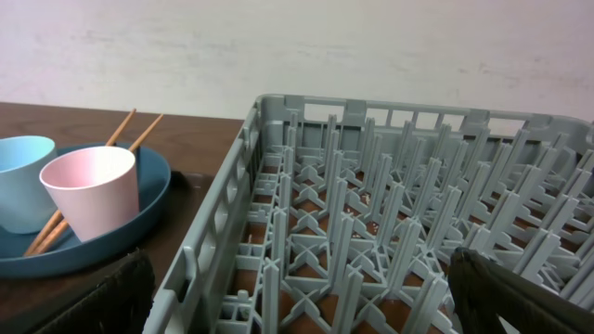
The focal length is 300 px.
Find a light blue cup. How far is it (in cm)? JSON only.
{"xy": [28, 151], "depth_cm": 31.3}
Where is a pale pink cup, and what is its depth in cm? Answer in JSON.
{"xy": [87, 177], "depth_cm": 30.2}
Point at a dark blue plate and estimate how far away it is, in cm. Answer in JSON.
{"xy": [71, 255], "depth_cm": 24.9}
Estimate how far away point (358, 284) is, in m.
0.193
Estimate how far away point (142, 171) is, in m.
0.393
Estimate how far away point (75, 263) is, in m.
0.258
